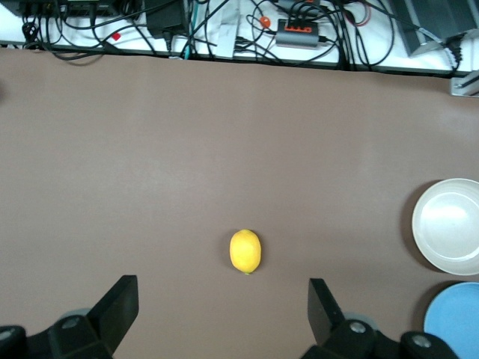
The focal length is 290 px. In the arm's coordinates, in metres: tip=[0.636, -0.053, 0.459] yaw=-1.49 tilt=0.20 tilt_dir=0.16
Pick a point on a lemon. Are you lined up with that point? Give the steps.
Lemon: at (245, 250)
Going straight down, the gripper lands at: (241, 237)
Gap right in the picture ≈ 0.009 m
Gap up in the picture ≈ -0.025 m
Picture right, in the arm's axes = (cos(yaw), sin(yaw)) = (cos(-1.49), sin(-1.49)) = (0.081, -0.997)
Picture up, in the arm's axes = (-sin(yaw), cos(yaw)) = (0.997, 0.081)
Move = gap right × picture right + gap up × picture up = 0.009 × (0.081, -0.997) + (-0.025) × (0.997, 0.081) = (-0.024, -0.011) m
Target = tip + move = (0.636, -0.053) + (-0.024, -0.011) = (0.612, -0.064) m
Length of the move = √((-0.024)² + (-0.011)²) = 0.026 m
Lined up (within 0.02 m)? 0.026 ≥ 0.02, so no
